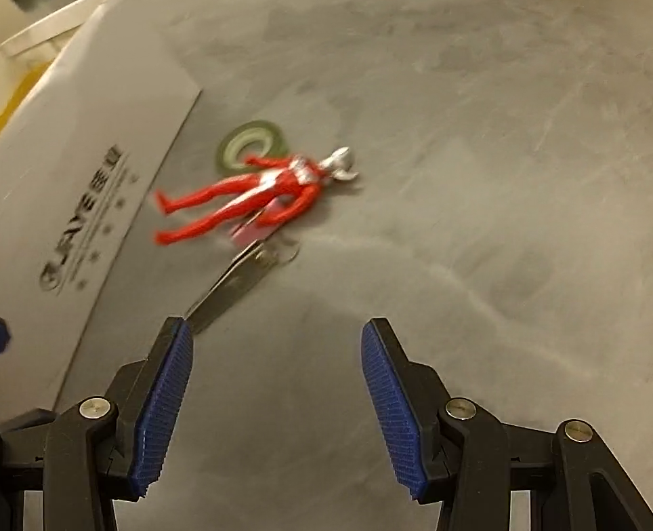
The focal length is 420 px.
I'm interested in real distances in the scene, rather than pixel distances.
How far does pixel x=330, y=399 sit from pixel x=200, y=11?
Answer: 43.8 centimetres.
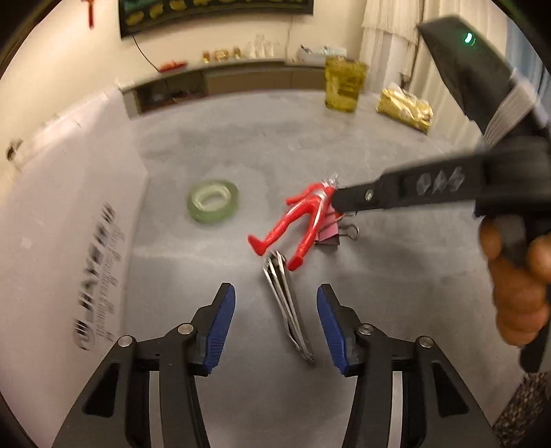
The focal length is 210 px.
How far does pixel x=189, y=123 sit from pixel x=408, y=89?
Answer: 187.2 centimetres.
